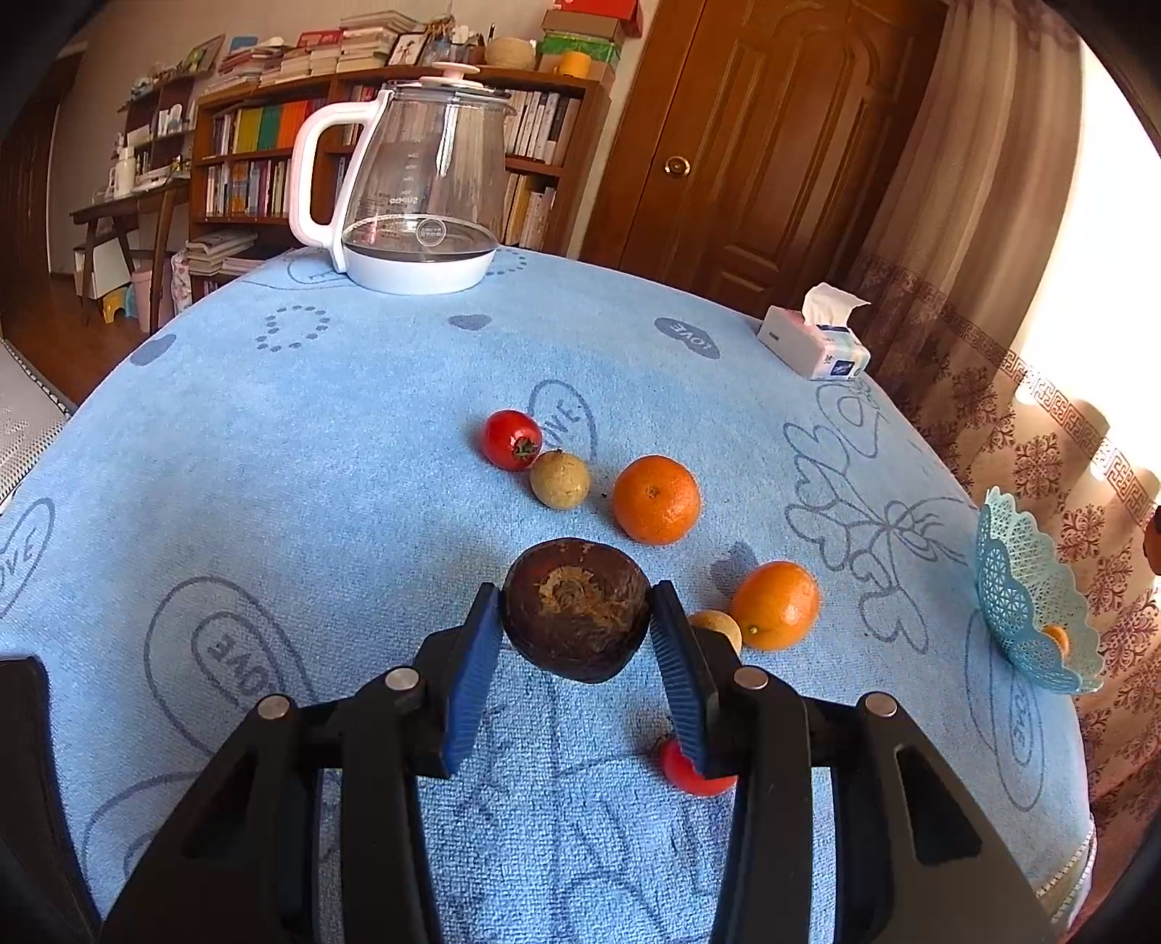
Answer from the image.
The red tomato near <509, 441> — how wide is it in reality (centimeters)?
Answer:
3 cm
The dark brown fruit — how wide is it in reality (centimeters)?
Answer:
4 cm
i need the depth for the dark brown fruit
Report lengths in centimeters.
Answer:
11 cm
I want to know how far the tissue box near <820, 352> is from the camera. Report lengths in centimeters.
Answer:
41 cm
